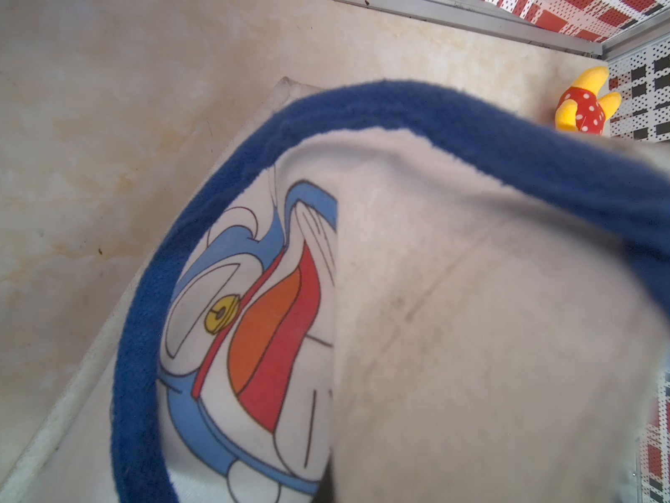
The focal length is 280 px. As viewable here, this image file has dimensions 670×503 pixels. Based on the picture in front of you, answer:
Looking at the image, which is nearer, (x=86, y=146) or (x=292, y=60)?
(x=86, y=146)

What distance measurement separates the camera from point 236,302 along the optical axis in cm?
14.2

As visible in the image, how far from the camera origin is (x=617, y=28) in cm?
48.6

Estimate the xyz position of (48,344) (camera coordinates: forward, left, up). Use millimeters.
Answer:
(233, 212, -65)

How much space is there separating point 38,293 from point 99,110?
0.138 m

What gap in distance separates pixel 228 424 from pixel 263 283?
5.5 centimetres

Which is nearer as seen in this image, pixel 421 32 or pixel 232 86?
pixel 232 86

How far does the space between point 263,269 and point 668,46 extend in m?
0.822

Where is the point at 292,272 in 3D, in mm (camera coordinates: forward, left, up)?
(127, 18, -9)

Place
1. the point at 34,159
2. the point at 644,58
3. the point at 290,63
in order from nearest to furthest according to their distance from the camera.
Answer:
the point at 34,159
the point at 290,63
the point at 644,58

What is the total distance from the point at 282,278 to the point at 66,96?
24.2 centimetres

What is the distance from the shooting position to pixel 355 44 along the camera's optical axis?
32.2 cm

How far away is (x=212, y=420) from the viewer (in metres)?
0.125

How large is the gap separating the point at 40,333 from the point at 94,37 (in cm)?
21.6

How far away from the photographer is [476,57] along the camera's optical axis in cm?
38.6

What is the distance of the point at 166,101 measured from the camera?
0.257 m

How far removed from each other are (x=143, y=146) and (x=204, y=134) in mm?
49

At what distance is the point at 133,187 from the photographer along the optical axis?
249mm

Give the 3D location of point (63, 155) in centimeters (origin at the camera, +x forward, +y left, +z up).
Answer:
(23.4, 20.4, 6.9)

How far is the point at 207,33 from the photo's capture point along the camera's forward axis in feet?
0.879

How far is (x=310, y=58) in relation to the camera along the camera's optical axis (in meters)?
0.303

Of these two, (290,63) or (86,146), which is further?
(290,63)

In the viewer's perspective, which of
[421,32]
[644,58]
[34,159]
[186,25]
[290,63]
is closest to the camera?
[34,159]
